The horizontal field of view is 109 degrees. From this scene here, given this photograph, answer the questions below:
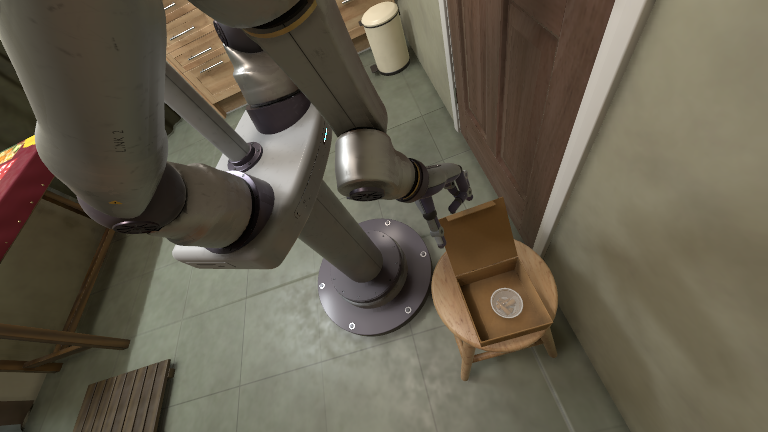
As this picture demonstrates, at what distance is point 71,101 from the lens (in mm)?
192

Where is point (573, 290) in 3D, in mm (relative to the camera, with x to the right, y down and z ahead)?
(572, 225, 844)

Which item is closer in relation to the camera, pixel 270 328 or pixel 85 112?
pixel 85 112

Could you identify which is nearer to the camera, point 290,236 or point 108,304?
point 290,236

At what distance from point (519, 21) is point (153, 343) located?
2.081 meters

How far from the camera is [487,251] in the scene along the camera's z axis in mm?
623

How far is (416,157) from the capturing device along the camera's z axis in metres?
1.575

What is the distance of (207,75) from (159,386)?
83.44 inches

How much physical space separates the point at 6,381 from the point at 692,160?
278.3 cm

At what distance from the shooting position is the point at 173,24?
1.887m

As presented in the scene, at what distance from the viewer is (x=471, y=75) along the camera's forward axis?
1.070m

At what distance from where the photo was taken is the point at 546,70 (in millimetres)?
606

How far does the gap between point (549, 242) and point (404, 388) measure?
0.726 meters

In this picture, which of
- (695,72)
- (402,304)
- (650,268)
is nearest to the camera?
(695,72)

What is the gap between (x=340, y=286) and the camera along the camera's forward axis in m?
1.161

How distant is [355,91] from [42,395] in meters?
2.504

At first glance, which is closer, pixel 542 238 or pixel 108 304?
pixel 542 238

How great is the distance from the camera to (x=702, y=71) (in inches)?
12.18

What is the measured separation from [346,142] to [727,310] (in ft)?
1.831

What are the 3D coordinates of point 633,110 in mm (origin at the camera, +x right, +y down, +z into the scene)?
(369, -156, 414)

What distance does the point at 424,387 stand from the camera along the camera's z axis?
101.3 cm

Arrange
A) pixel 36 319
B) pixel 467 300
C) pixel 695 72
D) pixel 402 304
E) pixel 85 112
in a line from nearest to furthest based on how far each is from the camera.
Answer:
pixel 85 112 → pixel 695 72 → pixel 467 300 → pixel 402 304 → pixel 36 319

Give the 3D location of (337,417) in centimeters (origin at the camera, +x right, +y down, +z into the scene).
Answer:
(-17.5, 75.7, 104.9)
